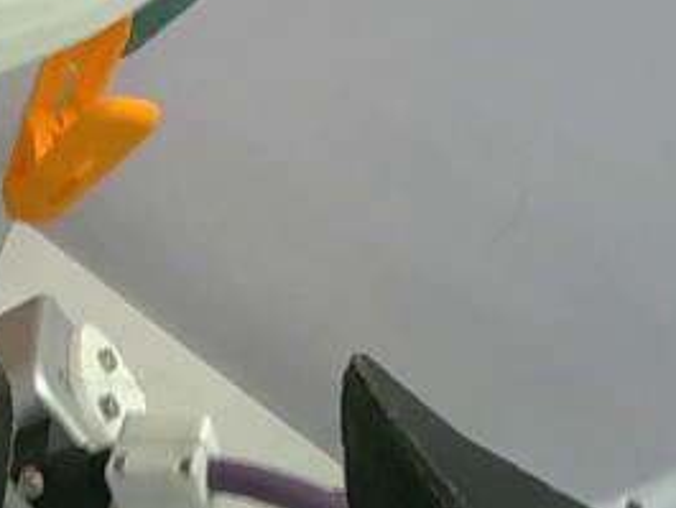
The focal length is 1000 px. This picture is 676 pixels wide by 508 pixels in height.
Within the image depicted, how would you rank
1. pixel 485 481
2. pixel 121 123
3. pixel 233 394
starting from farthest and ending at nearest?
pixel 233 394, pixel 121 123, pixel 485 481

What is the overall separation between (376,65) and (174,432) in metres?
0.599

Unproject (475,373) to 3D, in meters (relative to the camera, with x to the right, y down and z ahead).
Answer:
(0.109, 0.098, 0.846)

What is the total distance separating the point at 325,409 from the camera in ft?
2.928

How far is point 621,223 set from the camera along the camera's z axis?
76.5 centimetres

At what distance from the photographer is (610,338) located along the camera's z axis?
80.2 centimetres

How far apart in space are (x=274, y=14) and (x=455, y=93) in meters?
0.151

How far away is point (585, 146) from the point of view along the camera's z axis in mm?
750

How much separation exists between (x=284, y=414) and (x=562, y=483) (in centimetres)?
23.6

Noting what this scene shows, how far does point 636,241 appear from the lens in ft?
2.517

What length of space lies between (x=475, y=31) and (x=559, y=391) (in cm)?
29.4

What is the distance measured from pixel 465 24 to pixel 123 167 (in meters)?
0.320

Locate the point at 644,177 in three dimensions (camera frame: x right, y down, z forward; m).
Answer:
(0.213, -0.054, 0.747)

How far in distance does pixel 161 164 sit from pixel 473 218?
0.872 ft

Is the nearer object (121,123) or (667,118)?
(121,123)

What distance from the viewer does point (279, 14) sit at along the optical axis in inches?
30.55

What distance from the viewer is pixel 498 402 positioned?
849 mm

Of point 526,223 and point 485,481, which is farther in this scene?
point 526,223

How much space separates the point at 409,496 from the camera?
3.88 inches

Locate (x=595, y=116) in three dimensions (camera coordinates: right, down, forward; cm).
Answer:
(17.8, -9.7, 74.1)

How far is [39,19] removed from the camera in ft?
0.520

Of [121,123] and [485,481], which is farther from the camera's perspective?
[121,123]

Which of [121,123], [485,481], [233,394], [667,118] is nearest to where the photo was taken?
[485,481]
